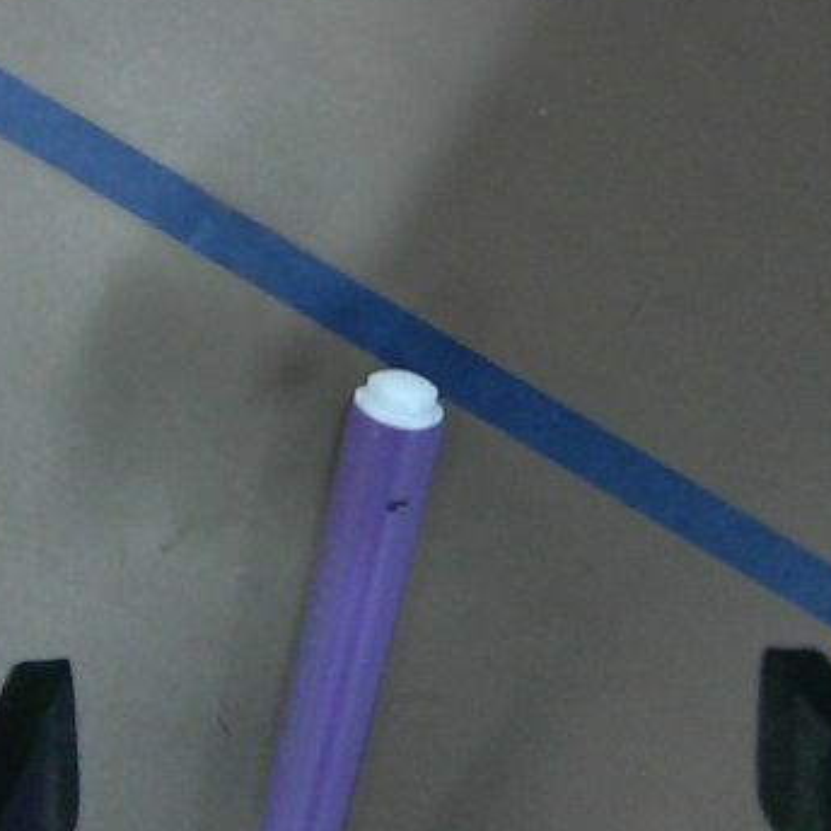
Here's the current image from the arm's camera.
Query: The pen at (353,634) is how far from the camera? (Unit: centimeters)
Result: I'd say 19.5 centimeters.
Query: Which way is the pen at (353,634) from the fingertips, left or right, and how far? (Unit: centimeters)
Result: Estimate: 0.7 centimeters left.
